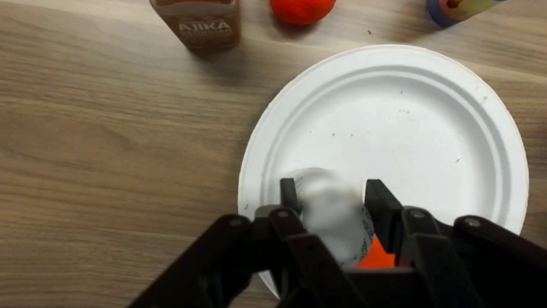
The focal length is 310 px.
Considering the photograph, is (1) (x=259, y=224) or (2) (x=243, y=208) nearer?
(1) (x=259, y=224)

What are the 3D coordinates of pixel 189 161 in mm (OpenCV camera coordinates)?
(-64, 4, 235)

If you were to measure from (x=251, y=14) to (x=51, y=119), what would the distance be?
0.162 m

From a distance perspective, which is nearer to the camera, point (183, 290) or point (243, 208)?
point (183, 290)

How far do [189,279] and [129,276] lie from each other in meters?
0.184

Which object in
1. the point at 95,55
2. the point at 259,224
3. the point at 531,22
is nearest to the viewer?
the point at 259,224

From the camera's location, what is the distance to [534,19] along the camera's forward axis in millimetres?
243

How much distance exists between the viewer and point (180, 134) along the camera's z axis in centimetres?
23.2

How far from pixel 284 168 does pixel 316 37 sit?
100 mm

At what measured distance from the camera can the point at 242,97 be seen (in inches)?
9.16

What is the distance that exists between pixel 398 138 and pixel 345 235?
0.405 ft

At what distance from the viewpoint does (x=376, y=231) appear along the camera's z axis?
15.3 centimetres

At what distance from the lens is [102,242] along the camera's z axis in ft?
0.776

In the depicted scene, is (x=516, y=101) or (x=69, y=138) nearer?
(x=69, y=138)

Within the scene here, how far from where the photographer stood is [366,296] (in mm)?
86

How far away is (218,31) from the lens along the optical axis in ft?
0.608

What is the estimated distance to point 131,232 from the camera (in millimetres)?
237

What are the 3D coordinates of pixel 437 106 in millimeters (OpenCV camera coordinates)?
(123, -37, 237)

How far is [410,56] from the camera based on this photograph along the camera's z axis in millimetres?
219

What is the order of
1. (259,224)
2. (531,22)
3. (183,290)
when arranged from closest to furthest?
(183,290) → (259,224) → (531,22)

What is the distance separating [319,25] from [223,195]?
14.6 cm

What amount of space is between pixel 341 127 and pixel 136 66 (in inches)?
6.18

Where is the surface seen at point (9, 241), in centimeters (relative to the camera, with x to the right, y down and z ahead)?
(-19.6, 6.3, 23.1)
